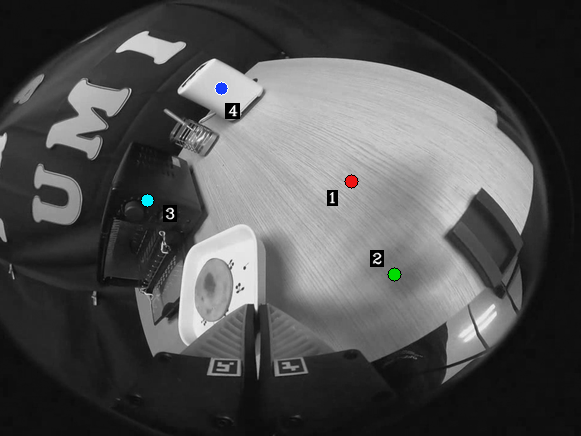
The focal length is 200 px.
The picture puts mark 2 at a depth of 17 cm.
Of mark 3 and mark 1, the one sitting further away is mark 3.
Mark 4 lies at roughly 31 cm from the camera.
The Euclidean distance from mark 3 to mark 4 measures 30 cm.
